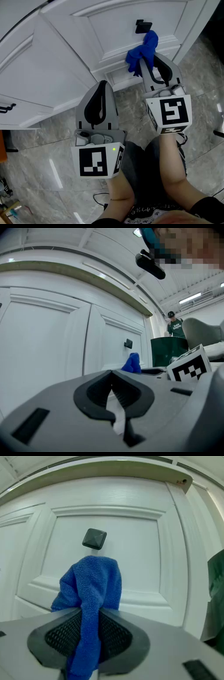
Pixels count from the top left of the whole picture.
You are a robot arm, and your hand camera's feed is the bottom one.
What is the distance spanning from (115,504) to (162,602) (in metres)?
0.177

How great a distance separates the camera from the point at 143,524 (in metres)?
0.148

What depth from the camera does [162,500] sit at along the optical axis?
0.518 feet

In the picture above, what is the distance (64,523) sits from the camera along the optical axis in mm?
144

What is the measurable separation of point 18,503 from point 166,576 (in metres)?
0.449

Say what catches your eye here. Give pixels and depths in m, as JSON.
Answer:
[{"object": "white sink cabinet door", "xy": [139, 556], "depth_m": 0.138}, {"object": "blue microfibre cloth", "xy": [89, 598], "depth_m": 0.097}, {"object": "black square knob", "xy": [95, 537], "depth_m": 0.122}]

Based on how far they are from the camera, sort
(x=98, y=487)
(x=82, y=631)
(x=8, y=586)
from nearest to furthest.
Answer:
(x=82, y=631)
(x=8, y=586)
(x=98, y=487)

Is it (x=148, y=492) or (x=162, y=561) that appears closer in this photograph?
(x=162, y=561)

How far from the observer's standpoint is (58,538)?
0.139m

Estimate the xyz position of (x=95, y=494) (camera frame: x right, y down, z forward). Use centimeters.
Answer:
(-2.8, -15.5, 15.5)

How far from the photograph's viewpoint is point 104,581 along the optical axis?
10.8 centimetres

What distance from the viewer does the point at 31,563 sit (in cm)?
12.2

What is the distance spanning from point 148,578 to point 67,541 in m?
0.142

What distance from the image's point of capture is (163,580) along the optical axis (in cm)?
13.0

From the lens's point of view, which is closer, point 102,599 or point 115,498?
point 102,599

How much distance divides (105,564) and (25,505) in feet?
1.005

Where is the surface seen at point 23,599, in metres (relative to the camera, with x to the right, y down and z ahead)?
(-0.152, 0.060, 0.110)

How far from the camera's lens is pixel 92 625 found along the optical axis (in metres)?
0.094
